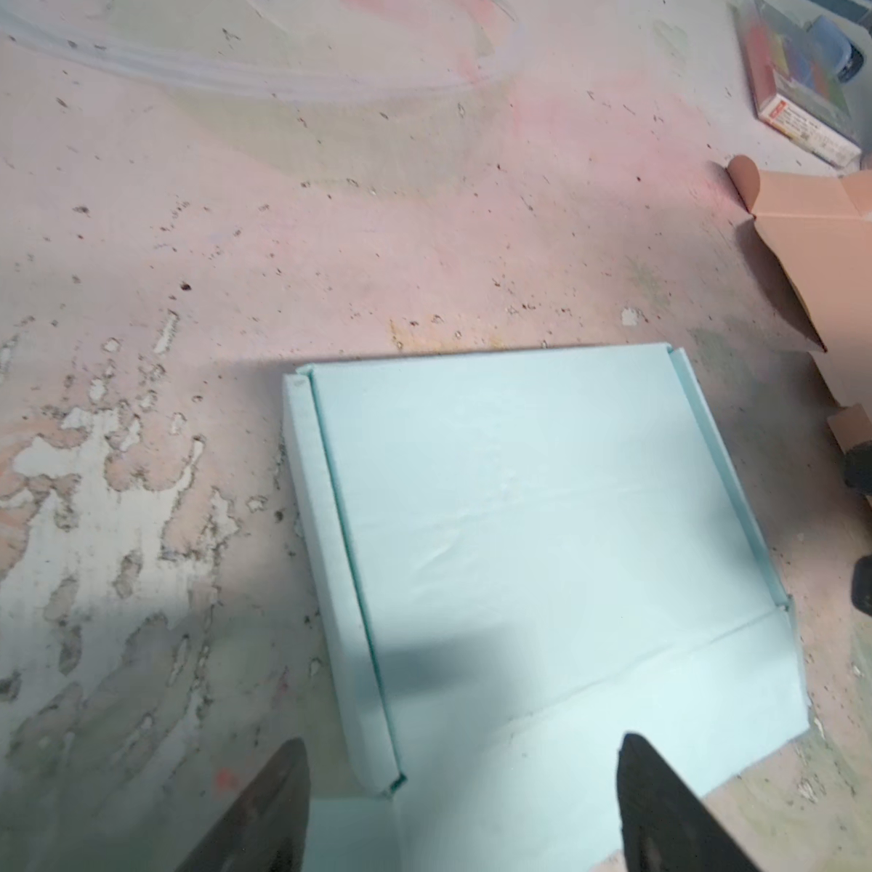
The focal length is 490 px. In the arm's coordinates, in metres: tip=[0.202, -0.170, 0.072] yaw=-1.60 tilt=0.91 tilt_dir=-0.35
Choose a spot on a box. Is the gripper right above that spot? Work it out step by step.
Box: at (535, 543)
Going straight down, the gripper lands at: (415, 747)
Gap right in the picture: about 0.036 m
Gap up in the picture: about 0.049 m
Picture right, in the arm's axes = (cos(yaw), sin(yaw)) = (cos(-1.60), sin(-1.60)) = (-0.029, -1.000)
Picture up, in the arm's axes = (-sin(yaw), cos(yaw)) = (1.000, -0.029)
Move = gap right * picture right + gap up * picture up = 0.036 * (-0.029, -1.000) + 0.049 * (1.000, -0.029) = (0.048, -0.037) m
Goal = tip + move = (0.202, -0.170) + (0.048, -0.037) = (0.250, -0.207) m
Distance to move = sqrt(0.048^2 + (-0.037)^2) = 0.061 m
Lined up (within 0.02 m)? 0.061 >= 0.02, so no
